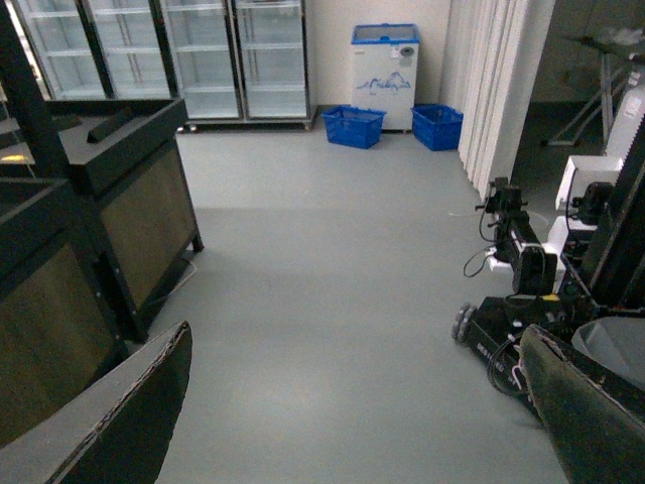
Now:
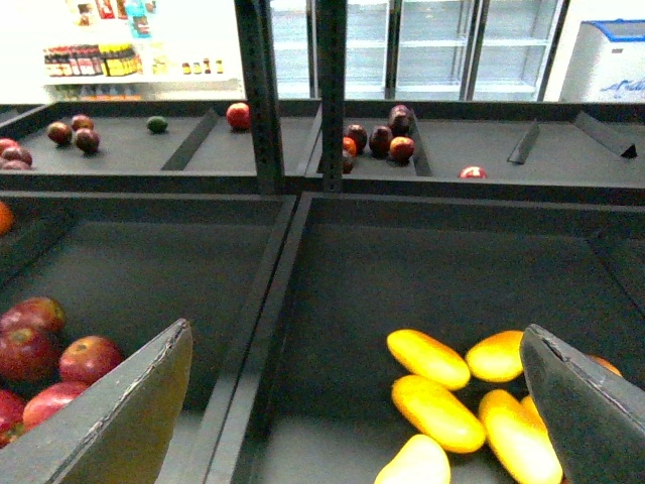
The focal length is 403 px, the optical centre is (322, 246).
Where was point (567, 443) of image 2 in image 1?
on the gripper
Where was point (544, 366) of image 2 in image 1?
on the gripper
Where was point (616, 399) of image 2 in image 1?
on the gripper
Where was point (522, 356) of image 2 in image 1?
on the gripper
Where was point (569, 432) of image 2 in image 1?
on the gripper
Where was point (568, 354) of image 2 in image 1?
on the gripper
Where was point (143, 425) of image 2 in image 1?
on the gripper
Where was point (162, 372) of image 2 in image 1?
on the gripper
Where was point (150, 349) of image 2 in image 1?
on the gripper
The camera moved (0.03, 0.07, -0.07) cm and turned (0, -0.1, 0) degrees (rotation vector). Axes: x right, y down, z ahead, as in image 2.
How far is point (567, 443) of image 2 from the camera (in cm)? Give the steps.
In image 1: it moves with the camera, so can't triangulate
Estimated depth: about 8.4 cm
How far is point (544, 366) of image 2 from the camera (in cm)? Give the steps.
In image 1: it moves with the camera, so can't triangulate
Estimated depth: about 9.0 cm
